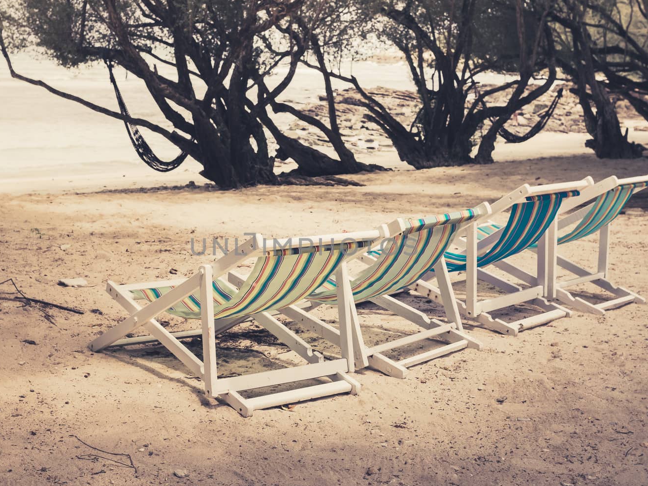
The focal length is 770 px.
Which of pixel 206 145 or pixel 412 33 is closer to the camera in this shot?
pixel 206 145

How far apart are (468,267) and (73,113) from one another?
31023 millimetres

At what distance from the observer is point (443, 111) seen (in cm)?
1447

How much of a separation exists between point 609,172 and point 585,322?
25.1ft

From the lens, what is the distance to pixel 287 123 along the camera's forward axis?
2704 cm

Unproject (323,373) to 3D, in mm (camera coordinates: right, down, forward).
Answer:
(-1, 625, 3684)

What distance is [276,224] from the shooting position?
25.6 ft

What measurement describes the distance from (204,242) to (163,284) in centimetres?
253

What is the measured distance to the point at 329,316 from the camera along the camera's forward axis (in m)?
4.96

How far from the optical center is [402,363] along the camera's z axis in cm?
394

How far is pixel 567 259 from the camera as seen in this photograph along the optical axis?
601cm

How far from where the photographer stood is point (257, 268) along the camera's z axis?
131 inches

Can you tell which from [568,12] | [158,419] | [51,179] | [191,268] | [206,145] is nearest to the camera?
[158,419]

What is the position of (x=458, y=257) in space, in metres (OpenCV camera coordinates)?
(0.85, 0.09, 4.92)

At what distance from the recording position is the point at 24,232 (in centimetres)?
681

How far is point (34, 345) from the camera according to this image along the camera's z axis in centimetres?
405

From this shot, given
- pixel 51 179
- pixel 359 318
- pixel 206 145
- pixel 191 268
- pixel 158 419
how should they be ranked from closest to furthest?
1. pixel 158 419
2. pixel 359 318
3. pixel 191 268
4. pixel 206 145
5. pixel 51 179

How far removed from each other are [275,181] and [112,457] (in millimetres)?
9205

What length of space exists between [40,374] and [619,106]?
2838 cm

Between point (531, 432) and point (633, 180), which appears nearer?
point (531, 432)

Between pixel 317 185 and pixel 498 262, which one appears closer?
pixel 498 262

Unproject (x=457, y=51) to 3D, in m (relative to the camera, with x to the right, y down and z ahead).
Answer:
(2.36, -3.40, 13.76)

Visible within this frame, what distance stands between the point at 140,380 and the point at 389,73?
6047 cm
